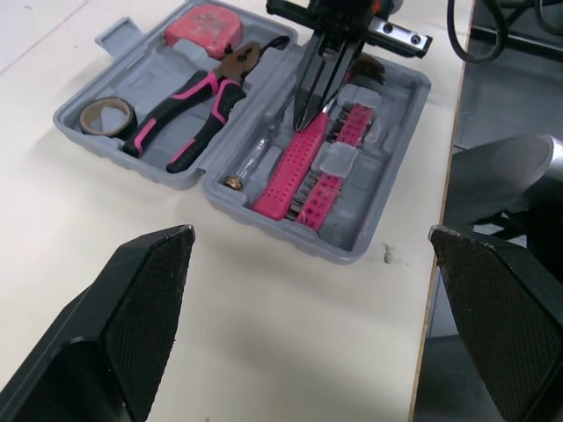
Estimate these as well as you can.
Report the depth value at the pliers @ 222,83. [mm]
It's 285 millimetres away.

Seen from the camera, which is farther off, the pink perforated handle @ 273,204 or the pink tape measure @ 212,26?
the pink tape measure

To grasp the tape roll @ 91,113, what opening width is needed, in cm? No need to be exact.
Around 4 centimetres, I'd say.

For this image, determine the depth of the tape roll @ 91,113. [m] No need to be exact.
Somewhere near 0.27 metres.

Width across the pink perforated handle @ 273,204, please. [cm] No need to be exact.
It's about 2 centimetres across.

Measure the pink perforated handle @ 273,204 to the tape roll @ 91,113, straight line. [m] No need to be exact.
About 0.16 metres, straight-line.

